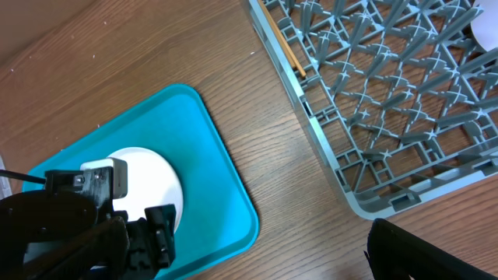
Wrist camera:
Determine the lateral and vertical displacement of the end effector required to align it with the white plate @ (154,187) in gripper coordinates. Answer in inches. 6.5 inches left, then 7.6 inches down.
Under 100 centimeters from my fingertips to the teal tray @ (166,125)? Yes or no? Yes.
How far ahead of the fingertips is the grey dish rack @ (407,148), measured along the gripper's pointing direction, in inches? Around 10.0 inches.
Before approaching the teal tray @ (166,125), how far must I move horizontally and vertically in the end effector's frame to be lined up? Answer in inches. 5.7 inches left, then 3.7 inches down.
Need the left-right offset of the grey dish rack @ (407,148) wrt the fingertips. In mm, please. 231 millimeters right.
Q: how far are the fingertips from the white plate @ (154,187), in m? Around 0.391 meters.
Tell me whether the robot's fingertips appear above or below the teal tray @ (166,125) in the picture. Below.
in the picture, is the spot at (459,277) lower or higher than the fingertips Lower.
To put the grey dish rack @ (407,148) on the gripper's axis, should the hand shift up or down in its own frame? Down.
